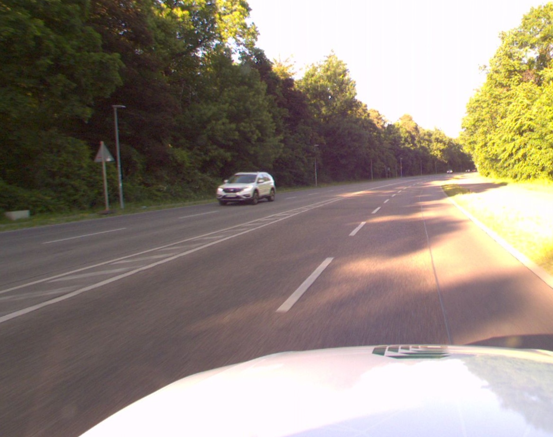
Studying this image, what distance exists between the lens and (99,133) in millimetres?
31034

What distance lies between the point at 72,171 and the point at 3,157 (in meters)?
2.51

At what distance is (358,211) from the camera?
1775 centimetres

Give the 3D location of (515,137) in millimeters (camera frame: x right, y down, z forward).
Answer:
(20628, -6823, 36218)

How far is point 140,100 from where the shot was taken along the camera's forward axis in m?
31.5

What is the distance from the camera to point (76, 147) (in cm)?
2517

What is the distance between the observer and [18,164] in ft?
87.0

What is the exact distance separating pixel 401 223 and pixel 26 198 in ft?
56.8

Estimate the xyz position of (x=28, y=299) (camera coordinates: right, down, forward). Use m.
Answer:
(-2.91, 0.94, 6.96)

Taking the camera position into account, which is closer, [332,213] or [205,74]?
[332,213]

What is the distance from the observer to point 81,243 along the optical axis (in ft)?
40.2

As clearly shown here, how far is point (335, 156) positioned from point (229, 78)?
1622 inches

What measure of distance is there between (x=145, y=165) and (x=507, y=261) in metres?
27.3

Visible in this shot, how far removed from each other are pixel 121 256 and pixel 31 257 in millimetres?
1750

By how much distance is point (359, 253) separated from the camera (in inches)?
336

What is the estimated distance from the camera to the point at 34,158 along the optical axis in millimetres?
24266

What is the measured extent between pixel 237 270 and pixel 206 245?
300 centimetres

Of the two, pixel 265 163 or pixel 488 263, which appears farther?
pixel 265 163

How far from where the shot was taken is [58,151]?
2494 cm

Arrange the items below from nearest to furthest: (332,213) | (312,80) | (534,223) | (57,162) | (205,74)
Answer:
1. (534,223)
2. (332,213)
3. (57,162)
4. (205,74)
5. (312,80)

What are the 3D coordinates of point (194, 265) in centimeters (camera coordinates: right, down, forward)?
(-124, 75, 857)

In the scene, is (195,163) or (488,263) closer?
(488,263)

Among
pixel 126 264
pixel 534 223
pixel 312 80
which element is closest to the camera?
pixel 126 264
